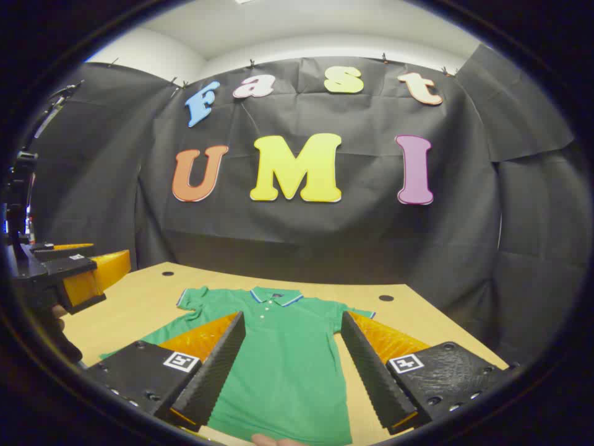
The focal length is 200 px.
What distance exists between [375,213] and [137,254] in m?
1.159

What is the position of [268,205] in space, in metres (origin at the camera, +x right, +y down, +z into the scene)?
(-0.106, -0.076, 0.740)

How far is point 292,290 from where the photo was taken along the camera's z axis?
0.639m

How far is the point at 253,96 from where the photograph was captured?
2.599 feet

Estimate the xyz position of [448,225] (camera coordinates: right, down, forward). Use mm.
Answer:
(593, 4, 605)

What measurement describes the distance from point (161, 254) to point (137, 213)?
290 mm

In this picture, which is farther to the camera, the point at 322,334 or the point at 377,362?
the point at 322,334

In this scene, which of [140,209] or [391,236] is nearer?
[391,236]

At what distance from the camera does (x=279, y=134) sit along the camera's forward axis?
751 millimetres

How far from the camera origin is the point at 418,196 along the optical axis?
24.42 inches

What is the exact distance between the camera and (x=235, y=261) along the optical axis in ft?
2.540

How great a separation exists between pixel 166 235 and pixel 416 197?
3.579ft

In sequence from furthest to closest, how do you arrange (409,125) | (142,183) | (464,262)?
(142,183) → (409,125) → (464,262)

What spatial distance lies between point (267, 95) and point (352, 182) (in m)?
0.652

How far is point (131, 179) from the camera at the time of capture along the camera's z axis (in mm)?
755

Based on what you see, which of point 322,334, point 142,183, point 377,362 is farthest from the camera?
point 142,183

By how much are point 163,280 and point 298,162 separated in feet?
2.391

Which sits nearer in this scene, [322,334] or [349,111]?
[322,334]

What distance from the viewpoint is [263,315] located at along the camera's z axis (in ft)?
1.511

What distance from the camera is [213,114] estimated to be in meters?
0.818

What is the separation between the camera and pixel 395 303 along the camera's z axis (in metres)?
0.538

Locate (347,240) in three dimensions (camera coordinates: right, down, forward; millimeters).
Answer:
(182, 69, 695)

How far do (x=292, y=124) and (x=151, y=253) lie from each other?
3.238 feet
